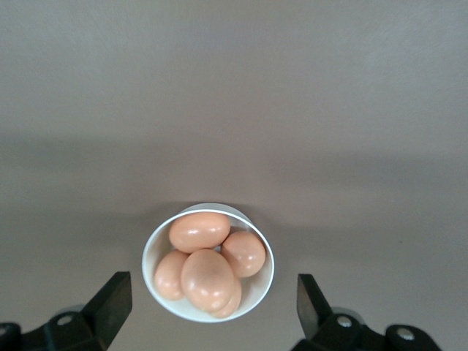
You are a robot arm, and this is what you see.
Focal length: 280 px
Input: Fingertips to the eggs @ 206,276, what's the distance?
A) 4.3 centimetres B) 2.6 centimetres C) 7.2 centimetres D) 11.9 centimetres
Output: C
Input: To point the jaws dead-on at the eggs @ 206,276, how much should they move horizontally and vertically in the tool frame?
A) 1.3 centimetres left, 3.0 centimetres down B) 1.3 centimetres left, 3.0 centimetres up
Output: A
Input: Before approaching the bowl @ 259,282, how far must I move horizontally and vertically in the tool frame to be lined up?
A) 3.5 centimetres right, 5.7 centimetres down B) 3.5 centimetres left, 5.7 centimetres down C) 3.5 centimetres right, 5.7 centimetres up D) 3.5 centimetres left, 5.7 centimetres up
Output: A
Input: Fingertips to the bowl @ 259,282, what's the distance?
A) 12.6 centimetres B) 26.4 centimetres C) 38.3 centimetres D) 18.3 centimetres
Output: A
